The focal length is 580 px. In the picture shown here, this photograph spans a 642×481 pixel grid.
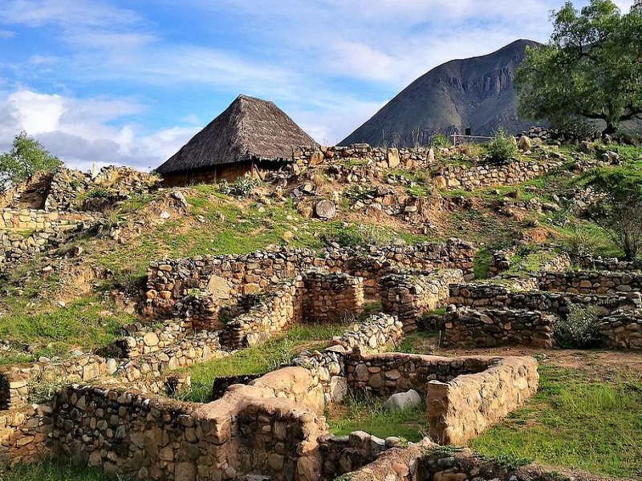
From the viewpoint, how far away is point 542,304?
1012 cm

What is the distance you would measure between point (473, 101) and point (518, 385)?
239ft

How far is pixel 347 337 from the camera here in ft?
28.6

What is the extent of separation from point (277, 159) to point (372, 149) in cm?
399

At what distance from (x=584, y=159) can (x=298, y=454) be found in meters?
22.9

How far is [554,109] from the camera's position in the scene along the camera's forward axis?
28.4 metres

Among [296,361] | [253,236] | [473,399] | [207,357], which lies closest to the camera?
[473,399]

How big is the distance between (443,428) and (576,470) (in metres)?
1.69

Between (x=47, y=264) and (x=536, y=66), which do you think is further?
(x=536, y=66)

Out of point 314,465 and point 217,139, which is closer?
point 314,465

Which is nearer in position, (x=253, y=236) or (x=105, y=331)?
(x=105, y=331)

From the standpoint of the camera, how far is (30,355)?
10.1 m

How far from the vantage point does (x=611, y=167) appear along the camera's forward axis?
886 inches

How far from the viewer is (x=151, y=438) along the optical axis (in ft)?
19.8

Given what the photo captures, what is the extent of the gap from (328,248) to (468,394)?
1013 centimetres

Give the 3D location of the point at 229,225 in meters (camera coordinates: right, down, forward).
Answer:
(-2.67, -0.43, 16.73)

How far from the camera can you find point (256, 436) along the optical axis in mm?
5465

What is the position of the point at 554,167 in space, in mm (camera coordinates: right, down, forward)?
(9558, -2978, 23578)

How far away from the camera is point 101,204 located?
21047 mm

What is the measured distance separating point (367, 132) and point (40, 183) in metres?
51.2

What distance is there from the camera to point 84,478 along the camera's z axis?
20.7 ft

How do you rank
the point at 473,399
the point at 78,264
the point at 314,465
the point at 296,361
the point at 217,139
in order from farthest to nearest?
the point at 217,139 > the point at 78,264 > the point at 296,361 > the point at 473,399 > the point at 314,465

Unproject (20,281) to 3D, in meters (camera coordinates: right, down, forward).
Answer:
(-6.95, 0.96, 13.30)
